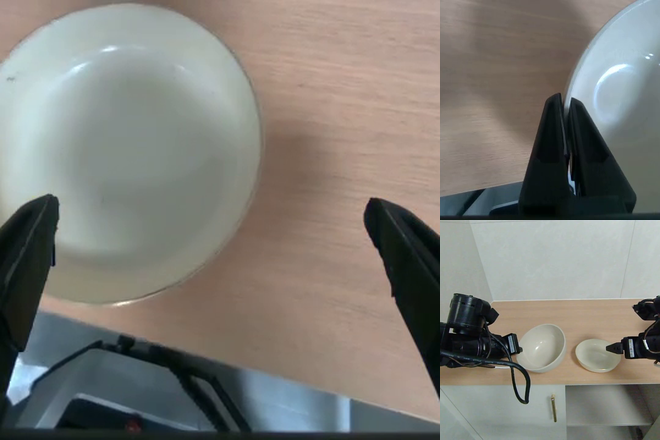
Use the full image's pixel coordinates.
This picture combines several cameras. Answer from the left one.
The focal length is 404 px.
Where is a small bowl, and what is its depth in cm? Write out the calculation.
Location: (112, 147)
Edge pixels: (5, 59), (224, 245)
Size in the image = sqrt((224 - 5)^2 + (245 - 59)^2) = 287 px
Real size ≈ 14.3 cm
Depth = focal length * real size / size in the image = 404 * 14.3 / 287 = 20.1 cm
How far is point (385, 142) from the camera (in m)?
0.188
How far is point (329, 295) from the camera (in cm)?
17.3
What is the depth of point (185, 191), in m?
0.193
